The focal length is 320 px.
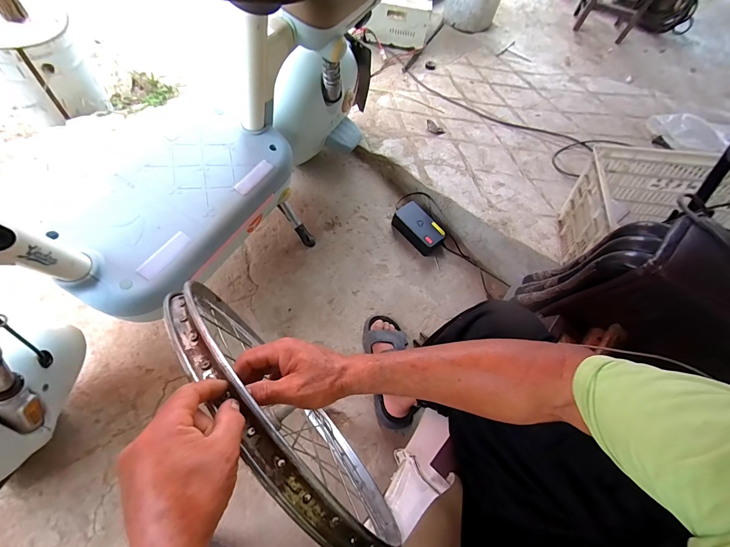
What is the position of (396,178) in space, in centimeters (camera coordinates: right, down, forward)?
(10.8, -32.7, 110.5)

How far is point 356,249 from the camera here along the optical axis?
99.1cm

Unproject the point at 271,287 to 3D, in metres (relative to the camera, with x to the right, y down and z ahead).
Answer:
(-0.262, 0.039, 0.900)

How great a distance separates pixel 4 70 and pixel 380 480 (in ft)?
5.070

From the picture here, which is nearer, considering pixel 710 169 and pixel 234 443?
pixel 234 443

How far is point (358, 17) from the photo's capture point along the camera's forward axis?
2.338ft

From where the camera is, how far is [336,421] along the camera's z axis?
78.3cm

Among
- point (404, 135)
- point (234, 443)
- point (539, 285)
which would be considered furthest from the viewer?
point (404, 135)

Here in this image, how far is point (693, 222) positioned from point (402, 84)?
3.979 ft

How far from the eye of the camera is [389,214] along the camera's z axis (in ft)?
3.533

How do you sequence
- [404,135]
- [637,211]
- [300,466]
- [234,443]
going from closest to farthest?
[234,443] < [300,466] < [637,211] < [404,135]

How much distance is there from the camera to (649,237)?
20.45 inches

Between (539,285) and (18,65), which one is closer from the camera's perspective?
(539,285)

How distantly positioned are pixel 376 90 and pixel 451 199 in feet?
2.188

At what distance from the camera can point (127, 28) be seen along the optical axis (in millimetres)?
1489

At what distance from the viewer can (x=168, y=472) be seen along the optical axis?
22.8 cm

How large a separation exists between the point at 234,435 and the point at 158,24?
1.989 metres

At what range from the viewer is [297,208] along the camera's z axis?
1.022 meters

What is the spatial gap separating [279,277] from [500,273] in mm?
672

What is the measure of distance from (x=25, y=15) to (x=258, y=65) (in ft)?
3.059

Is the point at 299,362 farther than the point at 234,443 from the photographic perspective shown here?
Yes

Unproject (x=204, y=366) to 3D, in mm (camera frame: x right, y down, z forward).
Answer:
(-170, 99, 340)

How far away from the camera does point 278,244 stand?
3.152 feet
